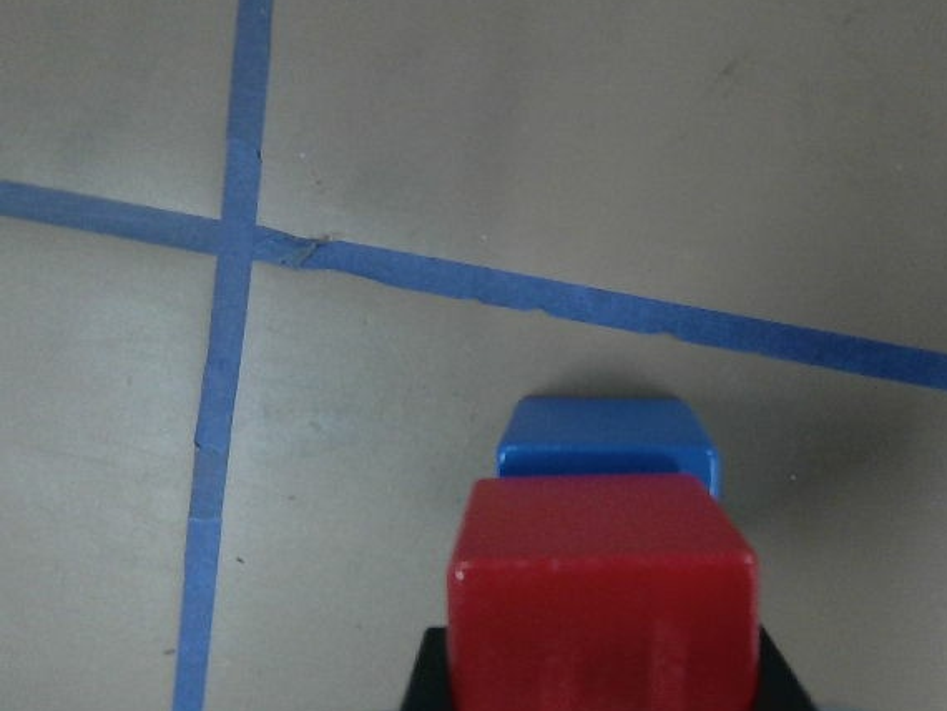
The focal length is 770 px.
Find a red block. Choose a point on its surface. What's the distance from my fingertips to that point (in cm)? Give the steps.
Where the fingertips would meet: pixel (591, 667), depth ≈ 16.0 cm
Red block: pixel (603, 592), depth ≈ 12.1 cm
Forward = object depth − fingertip depth = 12.1 − 16.0 = -3.9 cm
Right of the fingertips ≈ -0.1 cm
Down from the fingertips ≈ -2.6 cm
Total distance = √(forward² + right² + down²) = √((-3.9)² + (-0.1)² + (-2.6)²) = 4.7 cm
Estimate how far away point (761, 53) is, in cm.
19.8
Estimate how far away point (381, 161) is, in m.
0.209
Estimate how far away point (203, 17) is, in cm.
20.4
